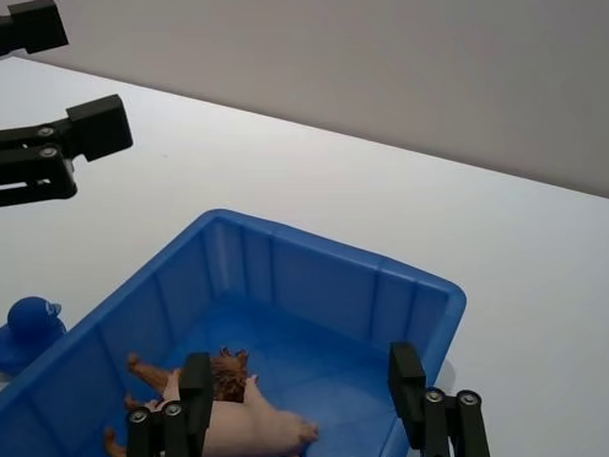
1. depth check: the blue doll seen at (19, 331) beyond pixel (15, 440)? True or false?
True.
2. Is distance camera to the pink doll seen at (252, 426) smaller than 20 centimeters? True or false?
False.
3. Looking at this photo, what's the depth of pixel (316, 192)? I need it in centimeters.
Approximately 46.6 centimeters.
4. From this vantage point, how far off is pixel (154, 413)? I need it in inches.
Approximately 5.7 inches.
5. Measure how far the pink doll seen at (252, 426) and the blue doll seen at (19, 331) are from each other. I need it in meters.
Approximately 0.170 meters.
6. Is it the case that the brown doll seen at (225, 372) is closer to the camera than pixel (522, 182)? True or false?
True.
